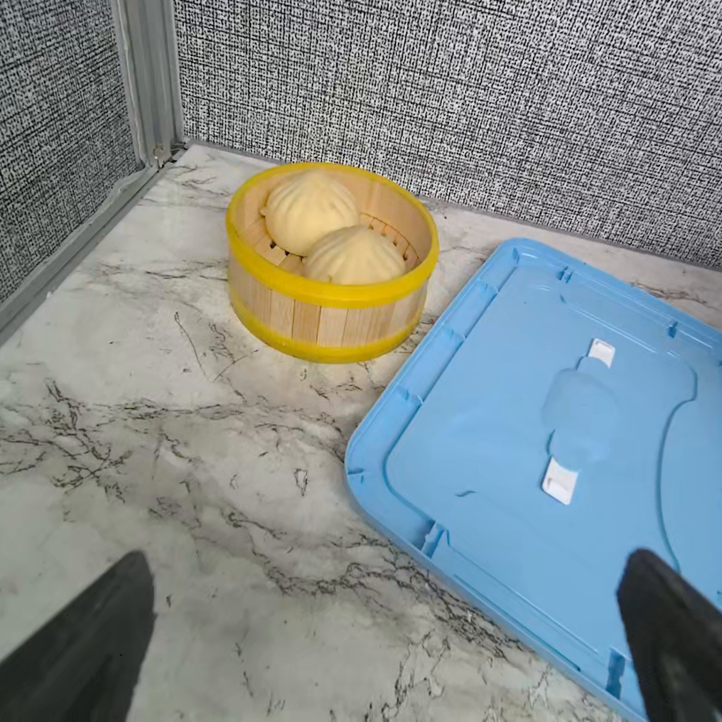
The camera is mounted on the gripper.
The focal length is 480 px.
the blue lid @ (567, 445) from gripper fingertips: 0.27 meters
